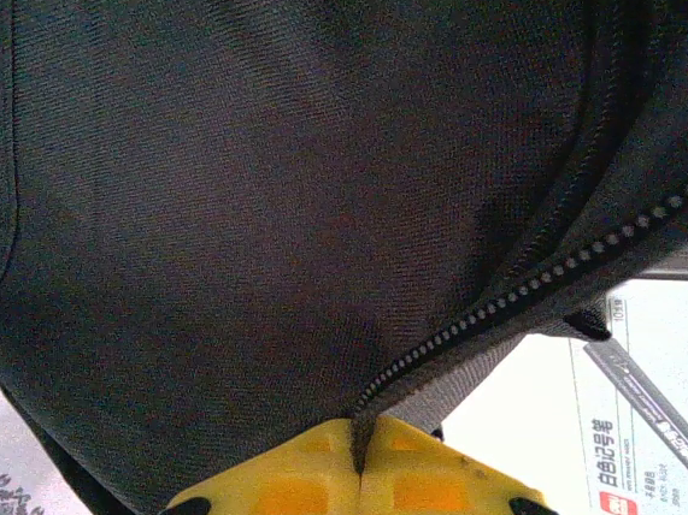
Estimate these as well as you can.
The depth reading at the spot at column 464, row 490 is 2.6 inches.
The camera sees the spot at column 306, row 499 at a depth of 2.8 inches.
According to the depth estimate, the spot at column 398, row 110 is 6.1 inches from the camera.
